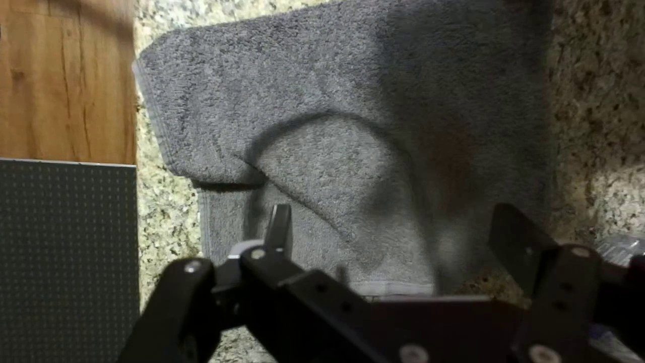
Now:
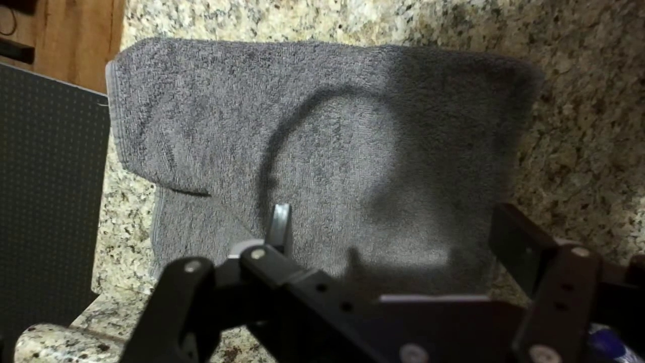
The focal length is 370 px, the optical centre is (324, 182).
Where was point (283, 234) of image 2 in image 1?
on the gripper
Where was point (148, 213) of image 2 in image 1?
[193, 225]
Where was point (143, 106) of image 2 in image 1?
[180, 99]
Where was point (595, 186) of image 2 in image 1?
[620, 85]
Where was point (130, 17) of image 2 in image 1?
[142, 17]
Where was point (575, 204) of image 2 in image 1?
[607, 107]
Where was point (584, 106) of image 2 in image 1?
[593, 11]
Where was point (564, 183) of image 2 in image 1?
[593, 89]
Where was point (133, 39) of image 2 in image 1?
[149, 39]
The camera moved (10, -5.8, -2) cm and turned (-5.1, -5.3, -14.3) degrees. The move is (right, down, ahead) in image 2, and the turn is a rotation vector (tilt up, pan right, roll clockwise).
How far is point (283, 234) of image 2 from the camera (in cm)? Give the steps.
In image 1: it moves with the camera, so can't triangulate
Depth ≈ 12.9 cm
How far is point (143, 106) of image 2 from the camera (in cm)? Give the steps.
In image 1: (180, 99)
Lens distortion: small
Without the rotation = (180, 99) rotated by (5.1, 5.3, 14.3) degrees = (243, 38)
Shift in x = 243 − 143 = 100 px
Pixels from centre = 243 − 324 = -81 px
Depth = (focal length × move right − pixels from centre × move ahead) / shift = (370 × 10 − (-81) × (-2)) / 100 = (3700 − 162) / 100 = 3538 / 100 = 35.4 cm
